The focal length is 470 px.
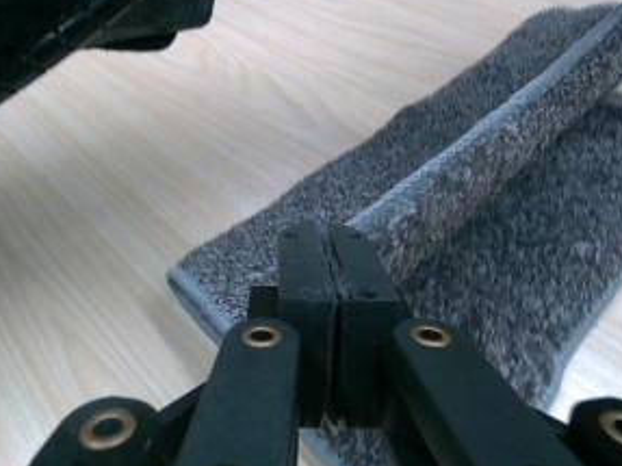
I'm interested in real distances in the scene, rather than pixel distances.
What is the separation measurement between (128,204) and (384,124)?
15.2 centimetres

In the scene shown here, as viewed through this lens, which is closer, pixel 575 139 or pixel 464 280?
pixel 464 280

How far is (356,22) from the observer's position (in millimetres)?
358

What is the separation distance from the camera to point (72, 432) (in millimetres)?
53

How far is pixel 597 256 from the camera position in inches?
8.55

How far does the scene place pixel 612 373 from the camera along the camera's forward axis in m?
0.19

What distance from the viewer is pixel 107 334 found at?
0.19m

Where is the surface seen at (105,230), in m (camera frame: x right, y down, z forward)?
(-0.101, -0.001, 0.224)

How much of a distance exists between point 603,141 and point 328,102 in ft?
0.50

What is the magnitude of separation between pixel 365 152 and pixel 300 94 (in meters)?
0.07

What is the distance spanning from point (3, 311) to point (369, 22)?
30.9 centimetres

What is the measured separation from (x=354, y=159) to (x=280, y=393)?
21.0 centimetres

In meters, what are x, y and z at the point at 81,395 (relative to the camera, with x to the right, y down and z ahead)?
(-0.087, 0.062, 0.172)

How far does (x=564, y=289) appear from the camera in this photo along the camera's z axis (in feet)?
0.68

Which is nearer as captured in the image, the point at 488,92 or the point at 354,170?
the point at 354,170

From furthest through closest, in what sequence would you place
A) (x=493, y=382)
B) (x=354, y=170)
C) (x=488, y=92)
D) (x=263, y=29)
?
1. (x=263, y=29)
2. (x=488, y=92)
3. (x=354, y=170)
4. (x=493, y=382)

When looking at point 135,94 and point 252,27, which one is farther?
point 252,27

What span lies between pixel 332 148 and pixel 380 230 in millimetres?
118

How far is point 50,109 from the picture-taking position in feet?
0.94

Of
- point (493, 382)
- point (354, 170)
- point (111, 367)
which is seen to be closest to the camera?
point (493, 382)

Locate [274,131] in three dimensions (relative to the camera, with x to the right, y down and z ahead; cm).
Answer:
(-2.2, -6.0, 27.5)

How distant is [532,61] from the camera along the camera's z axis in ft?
0.99

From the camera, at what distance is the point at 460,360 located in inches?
2.61
